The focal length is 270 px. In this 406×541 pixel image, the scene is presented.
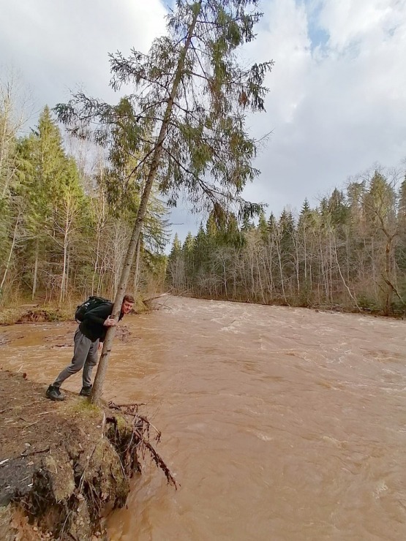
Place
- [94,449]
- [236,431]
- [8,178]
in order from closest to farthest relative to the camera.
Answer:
[94,449], [236,431], [8,178]

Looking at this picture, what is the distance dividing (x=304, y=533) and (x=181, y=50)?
6334 mm

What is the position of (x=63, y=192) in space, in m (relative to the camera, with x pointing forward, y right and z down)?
(19.12, -9.88, -5.51)

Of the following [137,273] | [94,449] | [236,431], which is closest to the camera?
[94,449]

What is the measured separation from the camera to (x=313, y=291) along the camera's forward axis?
1191 inches

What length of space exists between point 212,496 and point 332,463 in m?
1.75

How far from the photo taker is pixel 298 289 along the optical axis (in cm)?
3095

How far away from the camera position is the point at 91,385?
3969mm

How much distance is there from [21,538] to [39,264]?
66.0ft

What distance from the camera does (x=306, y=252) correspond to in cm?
3428

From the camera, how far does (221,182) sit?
4.54 m

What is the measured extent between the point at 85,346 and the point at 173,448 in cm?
192

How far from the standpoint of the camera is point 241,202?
178 inches

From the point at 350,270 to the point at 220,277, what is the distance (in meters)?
20.0

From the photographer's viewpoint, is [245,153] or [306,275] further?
[306,275]

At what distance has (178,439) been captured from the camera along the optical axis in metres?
4.07

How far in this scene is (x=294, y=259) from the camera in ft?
120

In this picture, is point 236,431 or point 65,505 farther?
point 236,431

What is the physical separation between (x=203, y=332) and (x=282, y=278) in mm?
23723

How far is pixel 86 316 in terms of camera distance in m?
3.56

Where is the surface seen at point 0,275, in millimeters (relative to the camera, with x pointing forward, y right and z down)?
(15664, -11736, 275)

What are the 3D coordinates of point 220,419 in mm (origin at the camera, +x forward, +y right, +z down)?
(4707, 306, 2591)

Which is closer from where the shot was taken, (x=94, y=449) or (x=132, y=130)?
(x=94, y=449)
